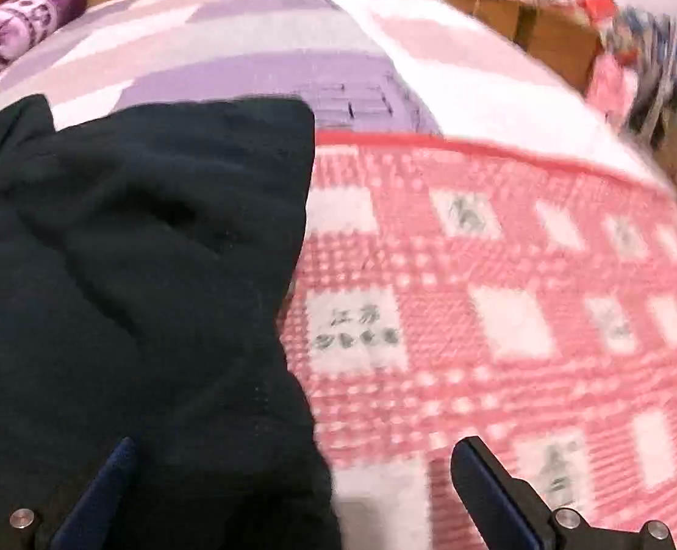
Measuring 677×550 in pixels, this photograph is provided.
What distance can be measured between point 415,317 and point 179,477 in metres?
0.119

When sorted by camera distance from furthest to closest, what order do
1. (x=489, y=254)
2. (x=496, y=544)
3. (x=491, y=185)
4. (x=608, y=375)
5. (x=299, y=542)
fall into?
(x=491, y=185), (x=489, y=254), (x=608, y=375), (x=299, y=542), (x=496, y=544)

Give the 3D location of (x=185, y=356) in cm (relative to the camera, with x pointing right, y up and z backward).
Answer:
(-5.0, -2.6, -11.4)

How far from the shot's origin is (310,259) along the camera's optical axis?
0.190 meters

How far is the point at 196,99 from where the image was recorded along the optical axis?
32.2 centimetres

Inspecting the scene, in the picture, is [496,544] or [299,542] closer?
[496,544]

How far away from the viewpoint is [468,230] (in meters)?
0.212

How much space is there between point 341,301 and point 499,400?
0.084m

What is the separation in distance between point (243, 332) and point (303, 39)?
0.476 meters

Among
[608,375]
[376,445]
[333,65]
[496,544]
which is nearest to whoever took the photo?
[496,544]

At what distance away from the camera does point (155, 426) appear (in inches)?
4.05

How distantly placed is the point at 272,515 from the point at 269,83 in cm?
36.6

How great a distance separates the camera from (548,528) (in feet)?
0.188

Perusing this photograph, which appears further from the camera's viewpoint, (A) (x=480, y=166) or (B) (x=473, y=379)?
(A) (x=480, y=166)

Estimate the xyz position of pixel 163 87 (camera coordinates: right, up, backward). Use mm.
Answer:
(-188, 220, -352)

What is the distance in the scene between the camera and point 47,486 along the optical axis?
8.2cm

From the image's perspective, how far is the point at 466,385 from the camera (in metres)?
0.145

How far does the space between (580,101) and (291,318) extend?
0.544 m

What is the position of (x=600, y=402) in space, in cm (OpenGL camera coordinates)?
(12.9, -5.5, -14.1)

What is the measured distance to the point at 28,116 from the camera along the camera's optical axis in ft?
0.797

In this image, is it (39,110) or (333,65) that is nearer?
(39,110)

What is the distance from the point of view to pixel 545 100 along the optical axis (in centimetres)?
39.1

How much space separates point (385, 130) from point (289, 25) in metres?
0.387
